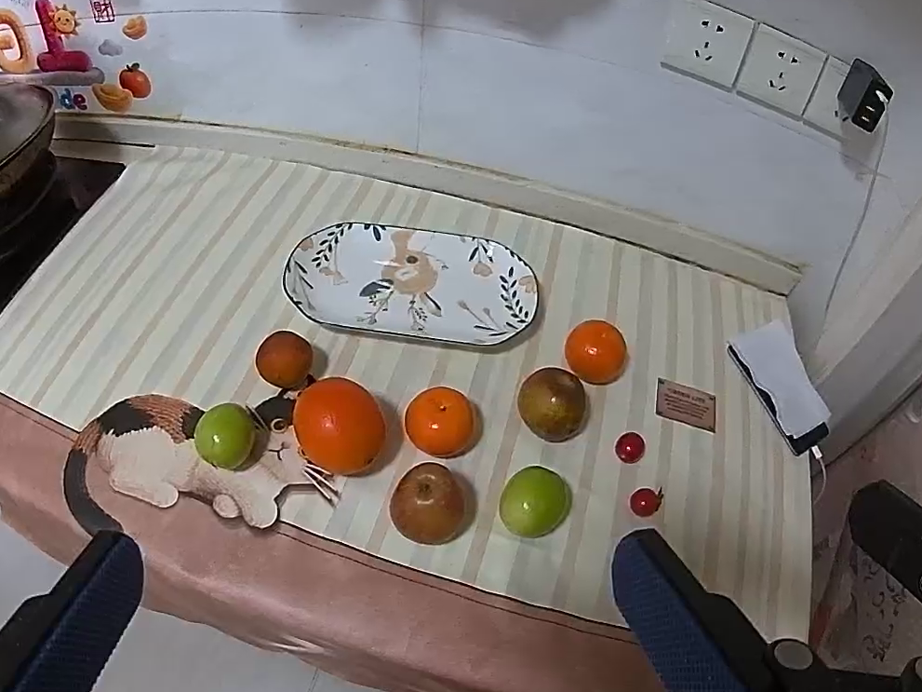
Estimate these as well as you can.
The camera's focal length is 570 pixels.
Question: If a gripper can open just wide enough to grasp the white flowered plate at (x=380, y=278), can it open wide enough to grasp the green apple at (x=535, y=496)?
Answer: yes

Question: Suppose a drawer is sized exactly for the white flowered plate at (x=380, y=278). Could the green apple go in it?
Answer: yes

